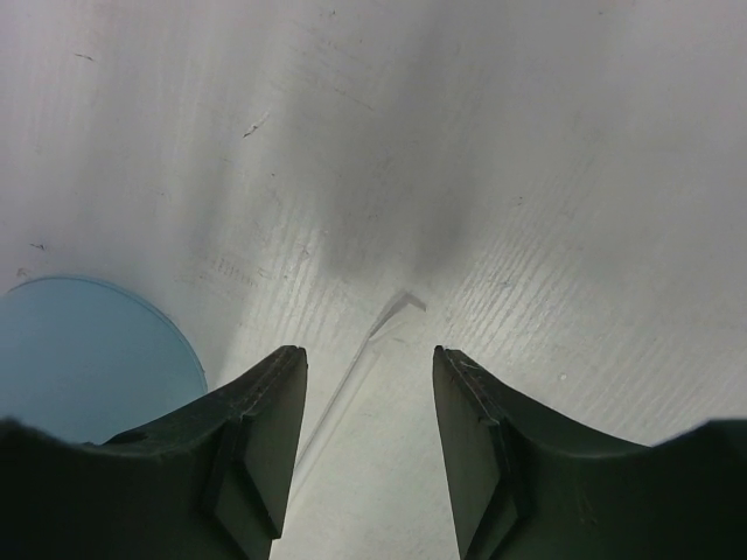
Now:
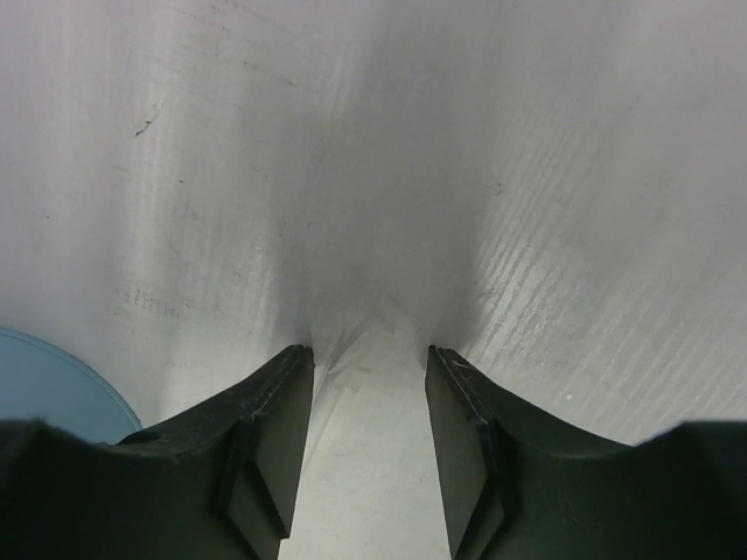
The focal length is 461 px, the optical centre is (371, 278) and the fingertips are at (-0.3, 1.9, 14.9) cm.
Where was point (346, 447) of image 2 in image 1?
[374, 408]
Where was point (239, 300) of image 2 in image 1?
[304, 273]
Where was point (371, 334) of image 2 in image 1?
[406, 310]
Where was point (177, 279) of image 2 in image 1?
[256, 252]
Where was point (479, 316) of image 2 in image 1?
[495, 302]
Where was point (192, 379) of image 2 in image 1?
[253, 339]
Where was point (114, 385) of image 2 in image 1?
[189, 338]
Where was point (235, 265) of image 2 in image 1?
[305, 244]
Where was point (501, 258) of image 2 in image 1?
[517, 256]
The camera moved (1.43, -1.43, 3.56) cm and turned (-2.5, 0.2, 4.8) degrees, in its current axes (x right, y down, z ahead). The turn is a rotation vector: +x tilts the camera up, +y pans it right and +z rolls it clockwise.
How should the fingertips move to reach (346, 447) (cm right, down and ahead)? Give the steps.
Same point in image 1: (374, 408)
Lens distortion: small
With the camera's turn undone = (374, 408) rotated by (2.5, -0.2, -4.8) degrees = (382, 386)
Disparity in y = 386 - 447 = -61 px
Pixels from centre = 386 - 278 = 108 px
Depth = (focal length · move down - pixels from centre · move ahead) / disparity = (461 · (-1.43) - 108 · 3.56) / (-61) = (-659.23 - 384.48) / (-61) = -1043.71 / (-61) = 17.1 cm
Right of the camera = (x - centre x) · depth / focal length = (346 - 371) · 17.1 / 461 = -0.9 cm
Down from the camera = (y - centre y) · depth / focal length = (447 - 278) · 17.1 / 461 = 6.3 cm
Offset = (right, down, depth) - fingertips = (-0.9, 6.3, 17.1) - (-0.3, 1.9, 14.9) = (-0.6, 4.4, 2.2) cm
Between the fingers? no
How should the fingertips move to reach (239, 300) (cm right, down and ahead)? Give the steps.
Same point in image 1: (304, 273)
Lens distortion: small
With the camera's turn undone = (304, 273) rotated by (2.5, -0.2, -4.8) degrees = (301, 259)
Disparity in x = 301 - 239 = 62 px
Pixels from centre = 301 - 371 = -70 px
Depth = (focal length · move right - pixels from centre · move ahead) / disparity = (461 · 1.43 - (-70) · 3.56) / 62 = (659.23 - (-249.2)) / 62 = 908.43 / 62 = 14.7 cm
Right of the camera = (x - centre x) · depth / focal length = (239 - 371) · 14.7 / 461 = -4.2 cm
Down from the camera = (y - centre y) · depth / focal length = (300 - 278) · 14.7 / 461 = 0.7 cm
Offset = (right, down, depth) - fingertips = (-4.2, 0.7, 14.7) - (-0.3, 1.9, 14.9) = (-3.9, -1.2, -0.2) cm
Between the fingers? maybe
